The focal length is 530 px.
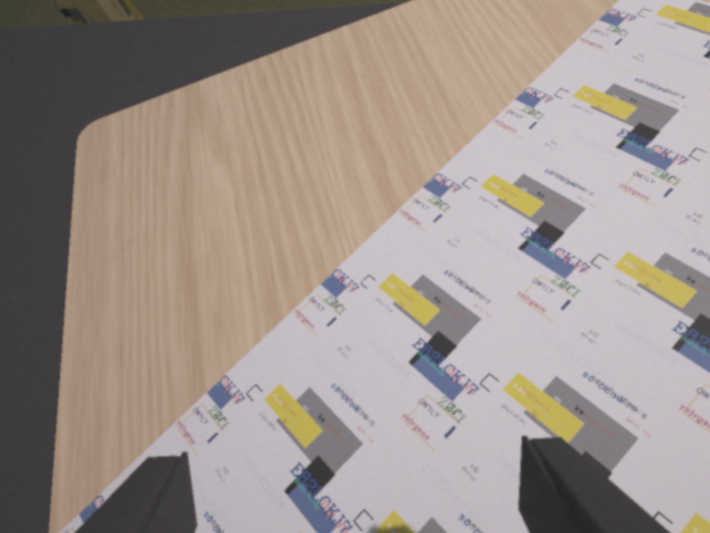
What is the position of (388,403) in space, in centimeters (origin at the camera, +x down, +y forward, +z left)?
(4.0, 15.2, -1.0)

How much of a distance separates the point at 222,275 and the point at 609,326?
0.416 ft

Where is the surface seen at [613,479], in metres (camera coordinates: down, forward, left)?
(0.052, 0.129, -0.064)

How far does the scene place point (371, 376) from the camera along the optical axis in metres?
0.16

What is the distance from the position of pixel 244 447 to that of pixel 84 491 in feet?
0.17

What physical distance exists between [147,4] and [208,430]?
2.41 metres

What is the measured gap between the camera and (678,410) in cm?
13.4

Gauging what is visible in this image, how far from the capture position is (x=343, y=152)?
8.09 inches

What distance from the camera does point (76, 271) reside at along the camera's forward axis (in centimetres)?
20.8

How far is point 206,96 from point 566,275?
176mm

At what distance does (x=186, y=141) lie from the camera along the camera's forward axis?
0.23 m

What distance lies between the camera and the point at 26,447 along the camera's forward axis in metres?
0.17

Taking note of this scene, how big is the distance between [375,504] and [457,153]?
12.1 centimetres

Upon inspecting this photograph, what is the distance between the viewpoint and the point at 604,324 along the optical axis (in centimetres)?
14.9

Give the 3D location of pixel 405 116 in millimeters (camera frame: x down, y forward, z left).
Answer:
(-59, 207, -20)

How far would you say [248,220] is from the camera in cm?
20.0

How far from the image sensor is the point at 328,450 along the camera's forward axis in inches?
5.89

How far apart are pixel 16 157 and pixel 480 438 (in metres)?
0.25
